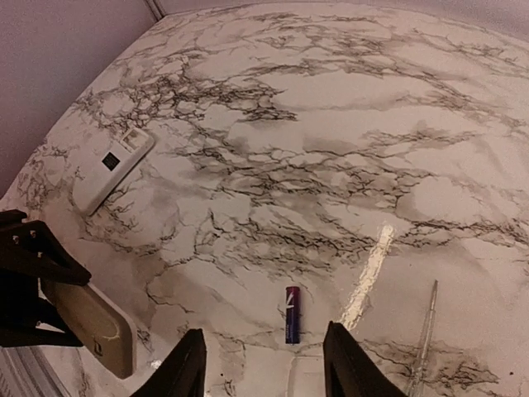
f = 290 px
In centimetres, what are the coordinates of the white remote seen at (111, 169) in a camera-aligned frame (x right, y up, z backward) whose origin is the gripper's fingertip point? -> (-18.7, 8.6, -23.2)
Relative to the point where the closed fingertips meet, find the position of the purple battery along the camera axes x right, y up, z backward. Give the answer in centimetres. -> (2.3, -1.8, -10.7)
